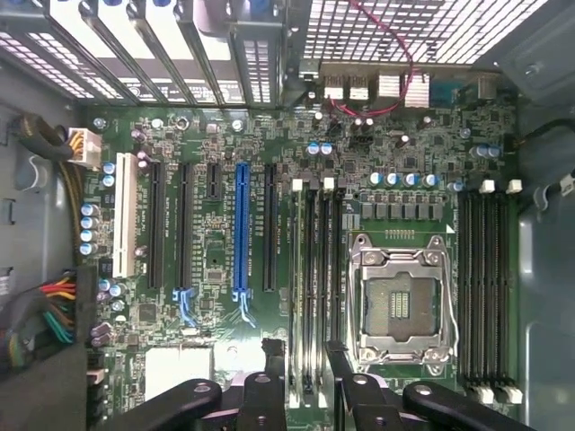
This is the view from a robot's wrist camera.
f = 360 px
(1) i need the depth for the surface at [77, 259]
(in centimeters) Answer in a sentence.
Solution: From where the picture was taken, the surface at [77, 259] is about 25.2 centimeters away.
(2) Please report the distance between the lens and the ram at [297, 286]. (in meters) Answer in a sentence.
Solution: The distance from the camera to the ram at [297, 286] is 0.257 meters.
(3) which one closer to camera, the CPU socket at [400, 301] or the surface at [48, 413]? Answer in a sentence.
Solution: Of the surface at [48, 413] and the CPU socket at [400, 301], the one nearer the lens is the surface at [48, 413].
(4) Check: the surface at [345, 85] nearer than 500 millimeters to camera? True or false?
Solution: true
